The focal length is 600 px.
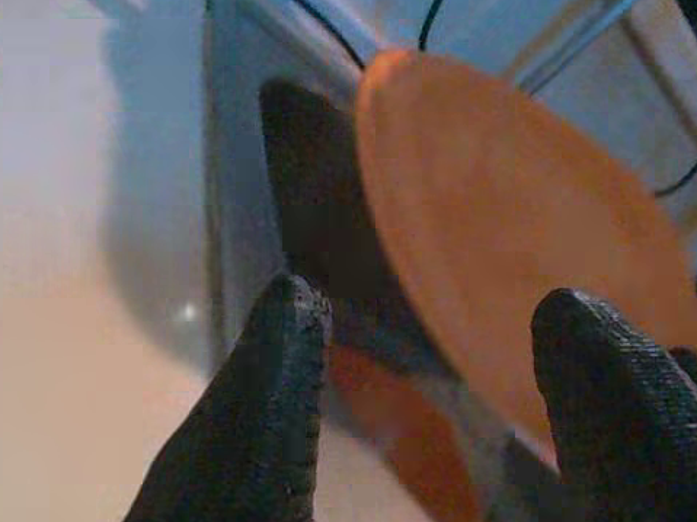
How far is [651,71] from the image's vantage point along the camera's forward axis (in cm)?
57.1

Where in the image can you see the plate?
[508, 261]

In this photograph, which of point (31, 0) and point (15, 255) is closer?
point (15, 255)

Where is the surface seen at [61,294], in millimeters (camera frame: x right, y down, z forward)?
(-73, 9, 154)

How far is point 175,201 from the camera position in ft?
0.701

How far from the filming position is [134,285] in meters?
0.172

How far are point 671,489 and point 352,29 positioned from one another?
48.0cm

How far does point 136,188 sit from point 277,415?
0.156 meters

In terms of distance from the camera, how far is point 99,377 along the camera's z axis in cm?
14.6

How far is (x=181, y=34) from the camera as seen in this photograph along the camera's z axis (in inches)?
12.08

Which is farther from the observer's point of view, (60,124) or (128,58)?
(128,58)

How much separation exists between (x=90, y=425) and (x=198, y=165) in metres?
0.130

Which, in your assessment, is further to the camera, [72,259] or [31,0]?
[31,0]

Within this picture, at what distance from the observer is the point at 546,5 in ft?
1.657

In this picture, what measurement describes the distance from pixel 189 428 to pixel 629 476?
0.165ft

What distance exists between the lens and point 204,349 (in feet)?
0.576

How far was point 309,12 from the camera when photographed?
46.6 cm

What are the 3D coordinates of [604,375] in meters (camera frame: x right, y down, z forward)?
(0.033, 0.015, 0.074)
